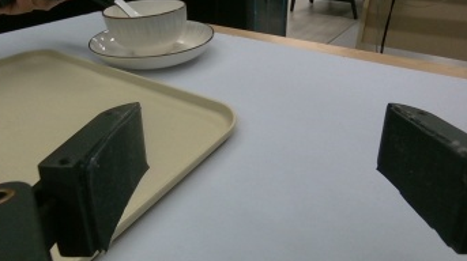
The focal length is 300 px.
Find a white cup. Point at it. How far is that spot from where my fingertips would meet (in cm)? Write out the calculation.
Where the fingertips would meet: at (269, 125), depth: about 11.2 cm
White cup: at (147, 33), depth: about 38.7 cm
Forward = object depth - fingertip depth = 38.7 - 11.2 = 27.5 cm
Right of the fingertips: about -13.7 cm
Down from the fingertips: about -10.5 cm
Straight-line distance = sqrt(forward^2 + right^2 + down^2) = sqrt(27.5^2 + (-13.7)^2 + (-10.5)^2) = 32.5 cm
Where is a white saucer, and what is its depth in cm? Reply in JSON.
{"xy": [98, 44], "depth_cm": 43.4}
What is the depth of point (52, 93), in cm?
35.1
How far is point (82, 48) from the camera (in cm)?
49.2
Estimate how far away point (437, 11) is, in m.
1.293
